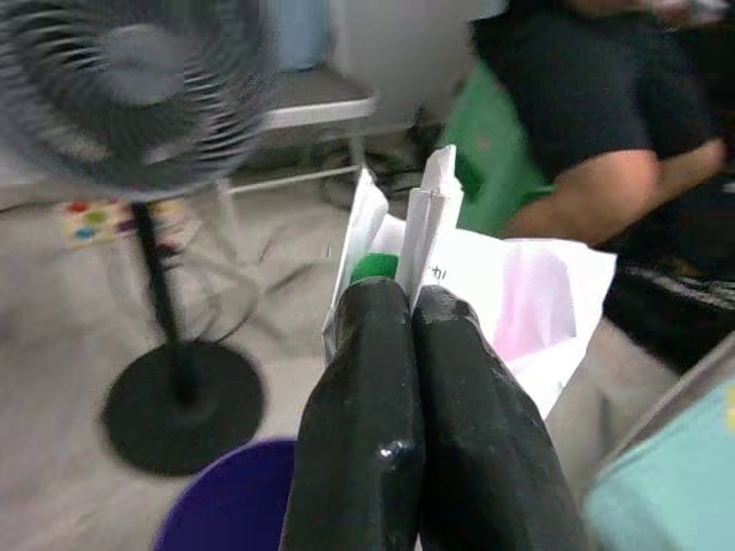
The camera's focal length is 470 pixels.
The depth of the point at (210, 311) is forty-two inches.
The distance between the lens and the crumpled paper wrapper at (459, 276) is five inches.
The range from the camera to the point at (151, 289) is twenty-seven inches.
